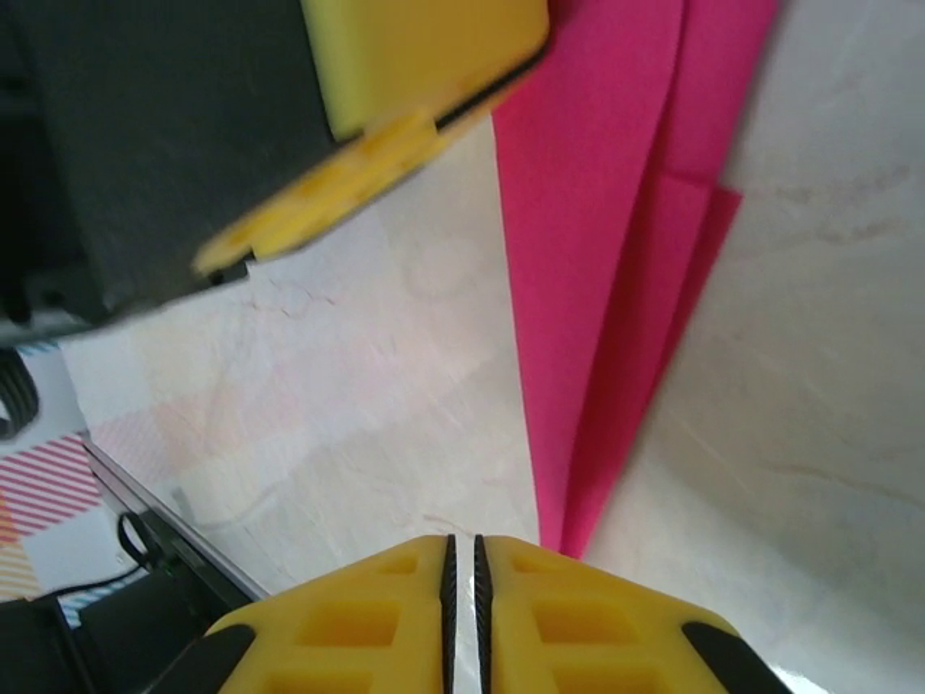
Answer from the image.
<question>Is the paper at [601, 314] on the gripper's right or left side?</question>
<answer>right</answer>
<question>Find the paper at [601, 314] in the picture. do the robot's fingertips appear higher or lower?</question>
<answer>lower</answer>
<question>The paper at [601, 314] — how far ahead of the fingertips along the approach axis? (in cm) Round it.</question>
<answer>2</answer>
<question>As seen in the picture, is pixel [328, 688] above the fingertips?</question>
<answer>no</answer>
